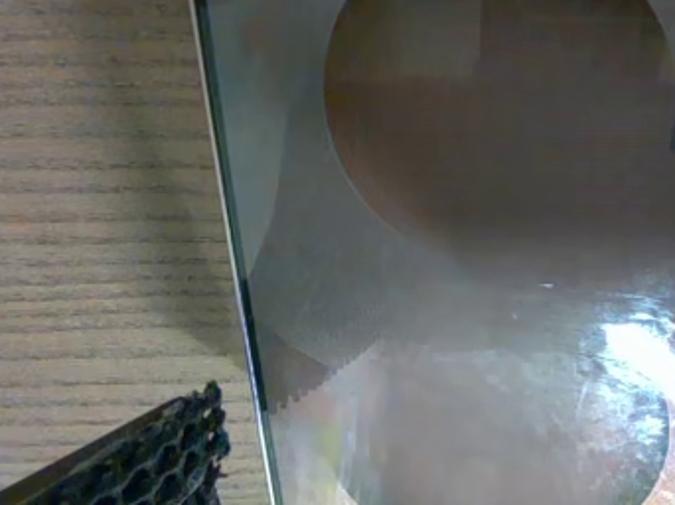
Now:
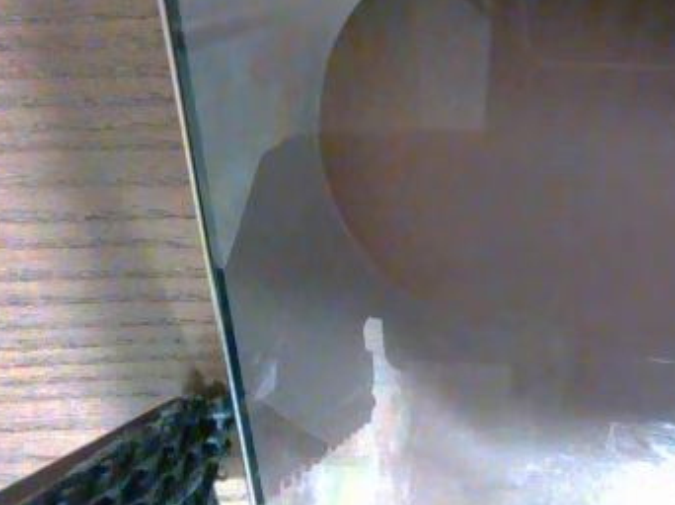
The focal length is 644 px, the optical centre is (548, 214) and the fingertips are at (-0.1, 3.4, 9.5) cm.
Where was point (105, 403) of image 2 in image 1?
[125, 334]
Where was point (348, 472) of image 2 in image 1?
[346, 391]
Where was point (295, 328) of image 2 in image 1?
[299, 267]
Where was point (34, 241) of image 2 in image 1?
[62, 186]
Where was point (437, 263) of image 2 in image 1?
[424, 203]
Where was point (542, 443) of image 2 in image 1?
[513, 367]
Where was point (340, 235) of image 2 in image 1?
[341, 180]
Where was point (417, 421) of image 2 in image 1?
[406, 346]
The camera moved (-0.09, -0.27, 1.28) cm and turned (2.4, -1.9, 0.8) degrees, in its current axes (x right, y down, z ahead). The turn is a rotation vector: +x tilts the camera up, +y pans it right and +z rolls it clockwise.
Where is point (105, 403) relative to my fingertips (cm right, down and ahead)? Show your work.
Same point in image 1: (125, 334)
Lens distortion: small
Corrected for the turn = (125, 334) rotated by (-2.4, 1.9, -0.8) degrees = (153, 365)
Shift in x = 153 - 105 = 48 px
Pixels from centre = 153 - 548 = -395 px
Depth = (focal length * move right - pixels from centre * move ahead) / shift = (644 * (-0.09) - (-395) * 1.28) / 48 = (-57.96 - (-505.6)) / 48 = 447.64 / 48 = 9.3 cm
Right of the camera = (x - centre x) * depth / focal length = (105 - 548) * 9.3 / 644 = -6.4 cm
Down from the camera = (y - centre y) * depth / focal length = (403 - 214) * 9.3 / 644 = 2.7 cm
From the fingertips = (right, down, depth) - fingertips = (-6.4, 2.7, 9.3) - (-0.1, 3.4, 9.5) = (-6.3, -0.7, -0.2) cm
If I closed now, would that point be between the fingertips? no
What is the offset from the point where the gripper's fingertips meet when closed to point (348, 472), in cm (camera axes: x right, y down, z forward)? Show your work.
Same point in image 1: (346, 391)
Lens distortion: small
Corrected for the turn = (346, 391) rotated by (-2.4, 1.9, -0.8) degrees = (370, 421)
Shift in y = 421 - 472 = -51 px
Pixels from centre = 421 - 214 = 207 px
Depth = (focal length * move down - pixels from centre * move ahead) / shift = (644 * (-0.27) - 207 * 1.28) / (-51) = (-173.88 - 264.96) / (-51) = -438.84 / (-51) = 8.6 cm
Right of the camera = (x - centre x) * depth / focal length = (348 - 548) * 8.6 / 644 = -2.7 cm
Down from the camera = (y - centre y) * depth / focal length = (472 - 214) * 8.6 / 644 = 3.4 cm
From the fingertips = (right, down, depth) - fingertips = (-2.7, 3.4, 8.6) - (-0.1, 3.4, 9.5) = (-2.6, 0.0, -0.9) cm
If I closed now, would that point be between the fingertips? maybe
